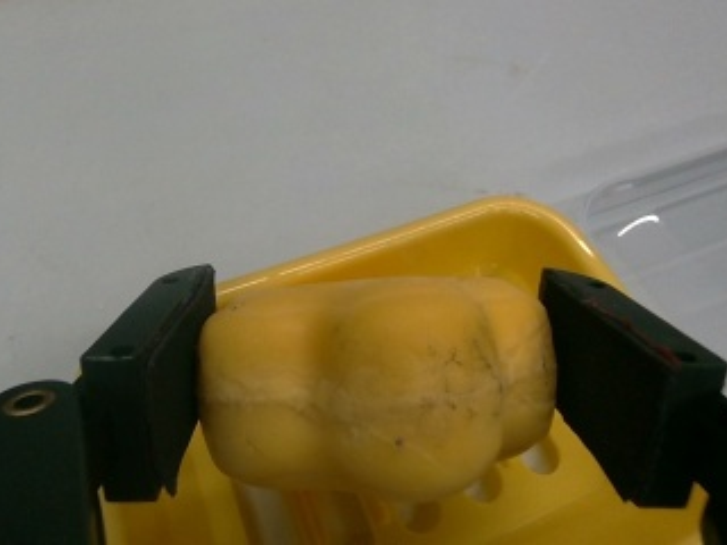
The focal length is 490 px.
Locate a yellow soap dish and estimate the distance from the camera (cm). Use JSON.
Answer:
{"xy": [482, 235], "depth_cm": 13.6}

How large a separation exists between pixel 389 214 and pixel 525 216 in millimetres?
53

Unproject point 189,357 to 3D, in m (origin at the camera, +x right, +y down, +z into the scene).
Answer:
(-0.028, 0.014, 0.079)

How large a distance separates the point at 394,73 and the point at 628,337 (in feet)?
0.550

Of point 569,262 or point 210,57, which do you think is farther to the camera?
point 210,57

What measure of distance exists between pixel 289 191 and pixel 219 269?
0.127ft

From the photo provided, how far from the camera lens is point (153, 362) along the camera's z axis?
0.066m

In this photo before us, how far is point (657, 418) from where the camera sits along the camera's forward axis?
0.231 feet

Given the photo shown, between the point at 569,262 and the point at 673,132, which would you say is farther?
the point at 673,132

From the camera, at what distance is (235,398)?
7.3 centimetres

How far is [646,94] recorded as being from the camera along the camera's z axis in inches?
8.59

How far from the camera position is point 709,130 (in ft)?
0.688

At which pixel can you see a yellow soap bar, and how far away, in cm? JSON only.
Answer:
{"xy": [380, 378], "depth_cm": 6.7}

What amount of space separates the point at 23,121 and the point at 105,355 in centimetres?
16.7

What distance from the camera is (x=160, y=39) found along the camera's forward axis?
21.0 centimetres

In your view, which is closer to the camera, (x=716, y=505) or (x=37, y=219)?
(x=716, y=505)

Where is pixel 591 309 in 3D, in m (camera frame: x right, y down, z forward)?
(0.037, 0.006, 0.083)

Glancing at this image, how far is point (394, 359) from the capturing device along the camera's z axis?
67 millimetres

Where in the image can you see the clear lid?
[709, 216]

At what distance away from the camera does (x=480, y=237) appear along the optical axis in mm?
137
